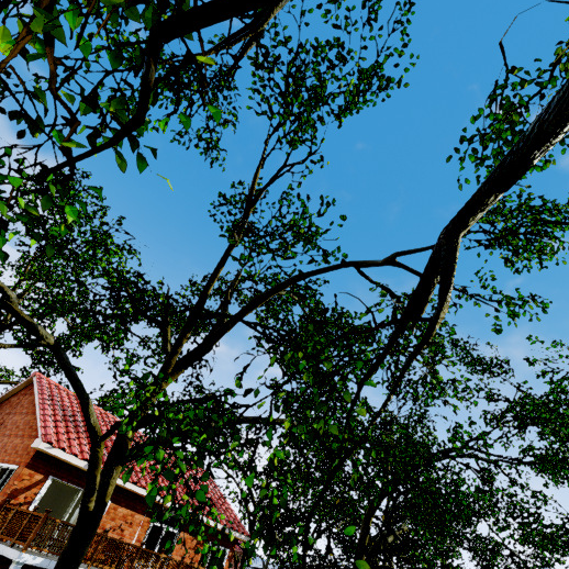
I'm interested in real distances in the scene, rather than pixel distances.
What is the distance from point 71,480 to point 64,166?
681 inches

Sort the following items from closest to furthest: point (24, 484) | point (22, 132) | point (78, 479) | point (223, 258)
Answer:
point (22, 132) → point (223, 258) → point (24, 484) → point (78, 479)

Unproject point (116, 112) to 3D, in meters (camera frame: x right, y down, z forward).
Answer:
(-0.97, -1.01, 2.11)

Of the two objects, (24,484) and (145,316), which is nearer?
(145,316)

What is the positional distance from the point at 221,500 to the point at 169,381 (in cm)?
2179

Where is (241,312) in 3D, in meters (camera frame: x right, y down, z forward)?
(-1.21, 0.80, 10.39)

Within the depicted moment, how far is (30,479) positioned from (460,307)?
16.4m

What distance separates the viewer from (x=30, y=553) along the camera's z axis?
11.8 meters

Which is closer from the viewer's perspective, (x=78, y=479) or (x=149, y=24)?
(x=149, y=24)

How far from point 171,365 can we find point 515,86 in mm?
9452

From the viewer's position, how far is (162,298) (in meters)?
11.1

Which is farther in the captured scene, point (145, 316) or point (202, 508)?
point (145, 316)

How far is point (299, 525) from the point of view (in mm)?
4958

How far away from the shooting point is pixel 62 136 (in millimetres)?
2645

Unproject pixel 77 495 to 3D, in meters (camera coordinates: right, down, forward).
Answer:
(-8.31, 8.55, 15.13)

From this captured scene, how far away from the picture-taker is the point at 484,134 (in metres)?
5.08

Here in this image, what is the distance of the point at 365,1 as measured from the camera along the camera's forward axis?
23.4 ft

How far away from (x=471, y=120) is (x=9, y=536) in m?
16.9

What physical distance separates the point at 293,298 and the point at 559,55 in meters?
8.52

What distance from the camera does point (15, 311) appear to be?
711 centimetres

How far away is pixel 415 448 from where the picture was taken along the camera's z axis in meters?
11.0

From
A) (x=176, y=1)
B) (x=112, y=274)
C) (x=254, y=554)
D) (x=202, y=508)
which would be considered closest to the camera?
(x=176, y=1)

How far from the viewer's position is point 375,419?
3444 millimetres
